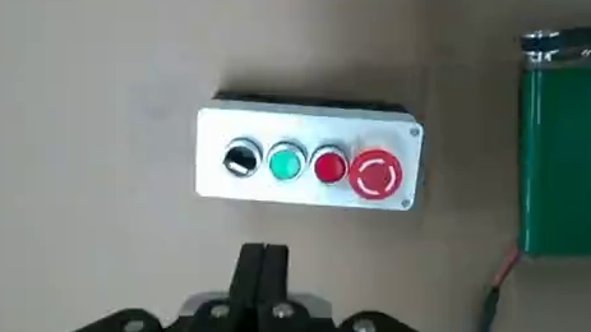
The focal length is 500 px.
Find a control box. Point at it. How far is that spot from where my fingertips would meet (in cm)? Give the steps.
Where the fingertips would meet: pixel (266, 271), depth ≈ 15.6 cm
Control box: pixel (309, 164), depth ≈ 37.2 cm
Forward = object depth - fingertip depth = 37.2 - 15.6 = 21.6 cm
Right of the fingertips ≈ 2.1 cm
Down from the fingertips ≈ -1.1 cm
Straight-line distance = √(forward² + right² + down²) = √(21.6² + 2.1² + (-1.1)²) = 21.7 cm
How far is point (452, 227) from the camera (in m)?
0.460
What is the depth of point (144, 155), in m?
0.450
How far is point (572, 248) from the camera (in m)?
0.391
